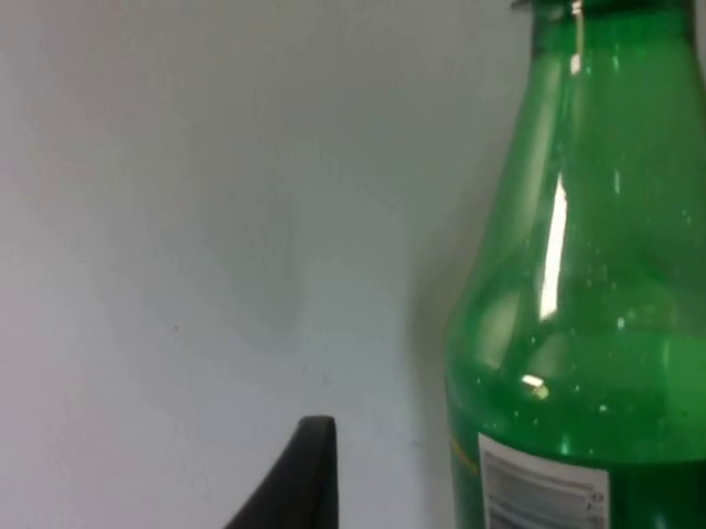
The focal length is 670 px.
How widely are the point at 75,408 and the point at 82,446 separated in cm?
1.0

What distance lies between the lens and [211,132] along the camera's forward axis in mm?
149

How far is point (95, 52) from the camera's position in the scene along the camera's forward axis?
0.473ft

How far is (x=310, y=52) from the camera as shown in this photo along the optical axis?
0.15m

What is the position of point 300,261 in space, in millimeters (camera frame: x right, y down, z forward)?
(-13, -3, 156)

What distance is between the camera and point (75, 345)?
0.521 ft

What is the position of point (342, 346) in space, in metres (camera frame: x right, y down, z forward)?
(-0.004, 0.017, 0.161)

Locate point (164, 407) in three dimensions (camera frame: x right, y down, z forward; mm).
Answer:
(-46, 31, 163)

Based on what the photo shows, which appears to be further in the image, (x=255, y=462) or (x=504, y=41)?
(x=255, y=462)

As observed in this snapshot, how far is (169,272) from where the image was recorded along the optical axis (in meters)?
0.15

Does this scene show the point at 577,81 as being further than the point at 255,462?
No

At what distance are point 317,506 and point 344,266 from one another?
7.8 centimetres

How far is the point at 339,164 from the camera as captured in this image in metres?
0.15

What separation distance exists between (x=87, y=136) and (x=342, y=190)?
0.06 metres

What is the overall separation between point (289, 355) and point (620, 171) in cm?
8.4

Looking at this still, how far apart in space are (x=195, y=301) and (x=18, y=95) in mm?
58

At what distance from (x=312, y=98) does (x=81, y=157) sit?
52 mm

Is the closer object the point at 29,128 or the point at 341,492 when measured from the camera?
the point at 29,128

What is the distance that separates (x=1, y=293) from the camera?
0.15 meters

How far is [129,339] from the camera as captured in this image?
0.521 feet

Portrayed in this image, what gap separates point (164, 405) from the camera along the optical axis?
0.534 feet
